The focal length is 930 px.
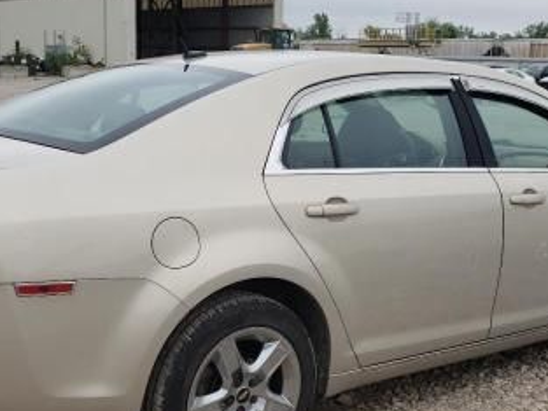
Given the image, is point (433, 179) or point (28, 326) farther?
point (433, 179)

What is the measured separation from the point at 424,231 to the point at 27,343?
171 centimetres

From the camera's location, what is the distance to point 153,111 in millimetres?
3473

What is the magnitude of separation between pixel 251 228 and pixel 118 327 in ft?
2.00

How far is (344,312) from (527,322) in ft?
4.05

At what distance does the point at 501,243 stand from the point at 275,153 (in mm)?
1233

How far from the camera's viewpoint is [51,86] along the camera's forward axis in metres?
4.43

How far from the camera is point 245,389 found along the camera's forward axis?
334 cm

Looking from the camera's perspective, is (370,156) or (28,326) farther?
(370,156)

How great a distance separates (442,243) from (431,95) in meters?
0.72

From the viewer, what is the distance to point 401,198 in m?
3.77

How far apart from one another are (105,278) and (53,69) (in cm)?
5286

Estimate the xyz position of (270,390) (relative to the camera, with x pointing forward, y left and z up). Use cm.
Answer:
(346, 1, -70)

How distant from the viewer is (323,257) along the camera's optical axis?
11.4 ft

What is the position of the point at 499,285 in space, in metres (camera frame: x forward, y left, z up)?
(4.17, -1.01, -0.36)

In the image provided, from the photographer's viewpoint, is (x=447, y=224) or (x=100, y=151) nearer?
(x=100, y=151)

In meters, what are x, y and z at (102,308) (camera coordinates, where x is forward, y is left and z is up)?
(2.96, 0.55, -0.33)

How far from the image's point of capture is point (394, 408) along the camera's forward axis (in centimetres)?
427

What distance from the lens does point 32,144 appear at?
3.42 meters

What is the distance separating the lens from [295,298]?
3509 millimetres

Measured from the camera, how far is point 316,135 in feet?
12.1
